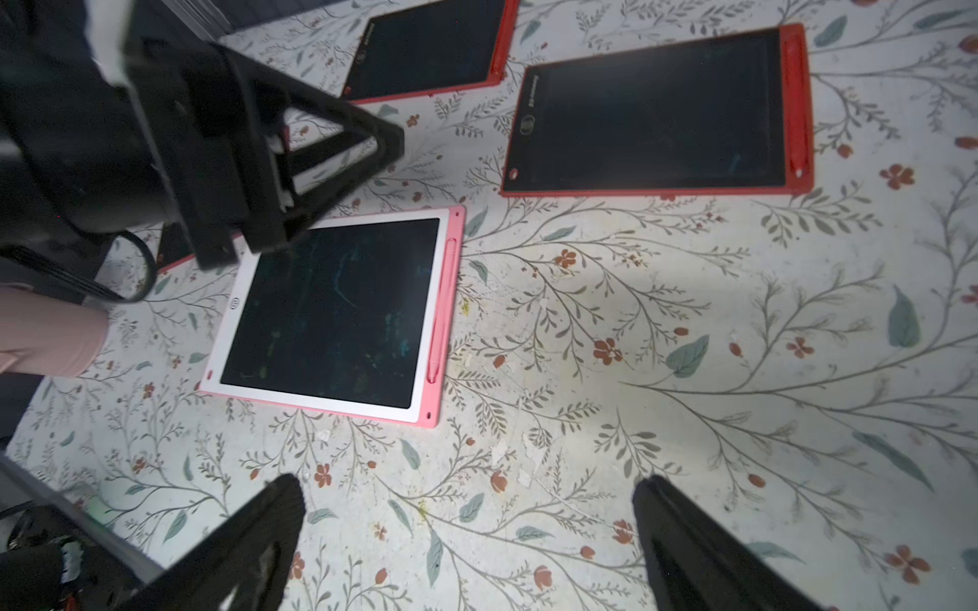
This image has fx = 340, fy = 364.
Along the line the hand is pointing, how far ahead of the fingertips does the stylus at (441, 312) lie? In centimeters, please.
20.0 centimeters
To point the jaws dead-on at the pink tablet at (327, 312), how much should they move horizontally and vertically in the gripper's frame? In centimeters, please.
Left by 14.8 centimeters and down by 7.4 centimeters
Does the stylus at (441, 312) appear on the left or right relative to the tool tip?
Left
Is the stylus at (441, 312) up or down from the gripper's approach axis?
Down
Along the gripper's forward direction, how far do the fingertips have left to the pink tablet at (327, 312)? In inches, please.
9.3 inches
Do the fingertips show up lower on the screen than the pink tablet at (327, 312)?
Yes
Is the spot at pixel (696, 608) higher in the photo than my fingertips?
No
